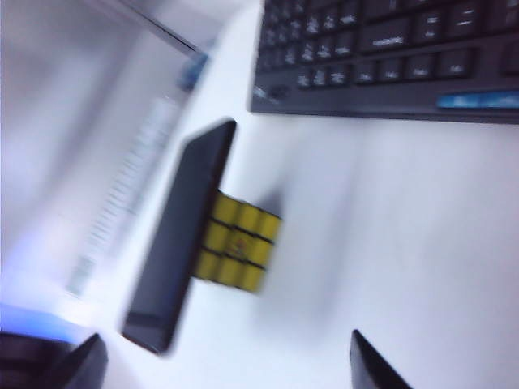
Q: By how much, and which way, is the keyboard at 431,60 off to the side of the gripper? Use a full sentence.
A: The arm's lateral step to align the jaws with the keyboard at 431,60 is 9.1 cm to the right.
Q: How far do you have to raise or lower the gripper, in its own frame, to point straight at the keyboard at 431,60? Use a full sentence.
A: The TCP, moving up or down in the end effector's frame to center on the keyboard at 431,60, needs to go 4.1 cm up.
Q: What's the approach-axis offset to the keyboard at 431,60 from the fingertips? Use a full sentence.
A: Ignoring sideways offset, the keyboard at 431,60 is ahead of the fingertips along the gripper's pointing direction by 13.6 cm.
